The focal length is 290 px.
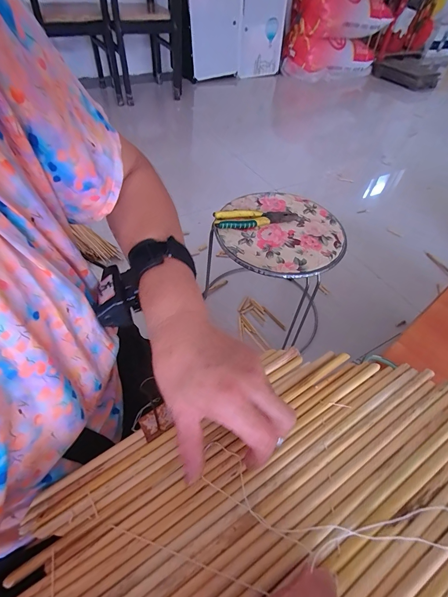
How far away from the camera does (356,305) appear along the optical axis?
0.941m

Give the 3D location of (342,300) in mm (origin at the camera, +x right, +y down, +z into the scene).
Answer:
(386, 8, 953)

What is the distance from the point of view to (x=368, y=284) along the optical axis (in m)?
1.011

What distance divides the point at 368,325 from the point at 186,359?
0.809 metres

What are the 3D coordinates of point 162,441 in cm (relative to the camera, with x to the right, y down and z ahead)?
(-5.6, 13.0, 26.8)

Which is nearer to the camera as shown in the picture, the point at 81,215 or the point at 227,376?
the point at 227,376

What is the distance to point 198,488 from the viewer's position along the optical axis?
24.1 centimetres

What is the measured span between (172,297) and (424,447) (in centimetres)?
25.2

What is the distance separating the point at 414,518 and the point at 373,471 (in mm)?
37

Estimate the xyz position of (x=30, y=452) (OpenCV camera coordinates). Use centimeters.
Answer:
(-15.3, 12.2, 23.2)

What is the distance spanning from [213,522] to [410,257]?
1.206 m

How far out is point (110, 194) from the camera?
0.285m

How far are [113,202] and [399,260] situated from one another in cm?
114.3

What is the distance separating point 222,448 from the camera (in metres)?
0.258

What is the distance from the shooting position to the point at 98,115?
0.270 metres

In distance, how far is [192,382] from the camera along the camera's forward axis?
0.706 ft

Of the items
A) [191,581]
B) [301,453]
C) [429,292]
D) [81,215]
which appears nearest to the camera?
[191,581]

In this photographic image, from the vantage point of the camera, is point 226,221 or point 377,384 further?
point 226,221

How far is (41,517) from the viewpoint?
24.0 cm

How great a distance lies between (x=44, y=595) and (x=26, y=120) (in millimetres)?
335

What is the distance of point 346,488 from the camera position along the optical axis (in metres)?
0.233

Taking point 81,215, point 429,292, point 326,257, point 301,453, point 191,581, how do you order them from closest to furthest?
point 191,581 < point 301,453 < point 81,215 < point 326,257 < point 429,292
